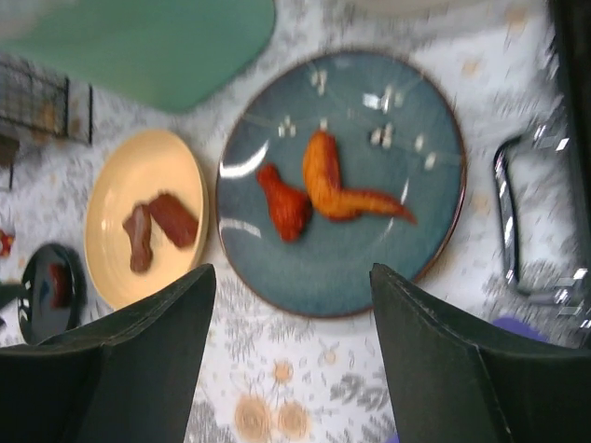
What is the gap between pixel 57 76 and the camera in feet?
1.628

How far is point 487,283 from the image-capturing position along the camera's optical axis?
0.780ft

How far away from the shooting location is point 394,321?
11.3 cm

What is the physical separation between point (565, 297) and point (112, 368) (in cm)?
21.8

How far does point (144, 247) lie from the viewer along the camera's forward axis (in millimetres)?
403

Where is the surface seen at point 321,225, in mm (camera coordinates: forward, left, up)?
(296, -21, -3)

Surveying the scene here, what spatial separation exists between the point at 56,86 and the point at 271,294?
435mm

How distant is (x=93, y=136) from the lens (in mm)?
513

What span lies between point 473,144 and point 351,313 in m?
0.145

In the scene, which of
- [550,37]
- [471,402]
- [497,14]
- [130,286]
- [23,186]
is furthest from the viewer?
[23,186]

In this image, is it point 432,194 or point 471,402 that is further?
point 432,194

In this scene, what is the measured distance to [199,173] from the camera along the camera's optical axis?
352 mm

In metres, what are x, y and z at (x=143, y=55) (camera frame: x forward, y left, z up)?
(0.308, 0.129, 0.140)

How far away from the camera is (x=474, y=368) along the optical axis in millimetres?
62

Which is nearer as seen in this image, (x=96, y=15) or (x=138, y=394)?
(x=138, y=394)

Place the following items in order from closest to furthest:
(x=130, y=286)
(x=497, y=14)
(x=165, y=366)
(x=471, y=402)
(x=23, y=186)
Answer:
(x=471, y=402), (x=165, y=366), (x=497, y=14), (x=130, y=286), (x=23, y=186)

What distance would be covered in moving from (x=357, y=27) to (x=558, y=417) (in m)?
0.330

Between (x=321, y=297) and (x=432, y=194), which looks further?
(x=321, y=297)

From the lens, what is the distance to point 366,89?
0.284 m

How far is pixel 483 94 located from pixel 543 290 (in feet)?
0.448

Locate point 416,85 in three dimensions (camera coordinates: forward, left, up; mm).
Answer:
(256, -84, 95)

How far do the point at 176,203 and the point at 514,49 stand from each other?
1.040 ft

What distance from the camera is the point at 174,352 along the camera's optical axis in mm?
100
